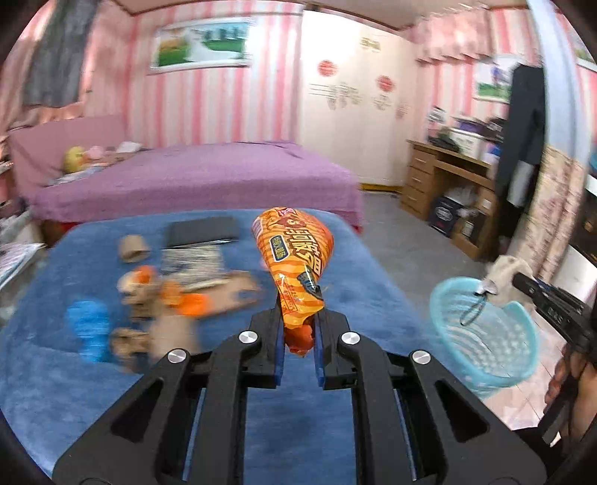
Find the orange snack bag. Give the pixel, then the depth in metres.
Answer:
(297, 261), 0.108 metres

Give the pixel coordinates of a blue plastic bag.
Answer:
(88,328)

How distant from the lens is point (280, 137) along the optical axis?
2808 mm

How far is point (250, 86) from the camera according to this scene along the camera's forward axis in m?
2.396

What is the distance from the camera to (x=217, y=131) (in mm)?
2575

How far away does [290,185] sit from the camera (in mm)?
1070

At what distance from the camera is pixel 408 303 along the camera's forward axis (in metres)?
0.317

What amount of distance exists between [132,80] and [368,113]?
3.068 metres

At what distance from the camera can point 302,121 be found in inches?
86.82

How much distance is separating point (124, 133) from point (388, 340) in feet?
11.056

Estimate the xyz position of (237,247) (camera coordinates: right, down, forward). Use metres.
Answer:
(-0.113, 0.019, 0.421)

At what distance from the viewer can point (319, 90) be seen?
2082 mm

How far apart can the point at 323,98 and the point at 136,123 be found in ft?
7.802

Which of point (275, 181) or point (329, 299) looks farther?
point (275, 181)

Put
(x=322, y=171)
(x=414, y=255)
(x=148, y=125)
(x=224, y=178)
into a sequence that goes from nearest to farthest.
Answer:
(x=224, y=178) → (x=322, y=171) → (x=414, y=255) → (x=148, y=125)

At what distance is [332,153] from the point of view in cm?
244.4

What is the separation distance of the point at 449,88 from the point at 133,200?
3.114m

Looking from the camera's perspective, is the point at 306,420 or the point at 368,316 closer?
the point at 306,420

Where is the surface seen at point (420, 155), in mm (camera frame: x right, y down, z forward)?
(1188, -805, 1927)

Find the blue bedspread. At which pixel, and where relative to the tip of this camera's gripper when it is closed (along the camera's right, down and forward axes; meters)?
(373, 295), offset (0.113, 0.052, 0.196)
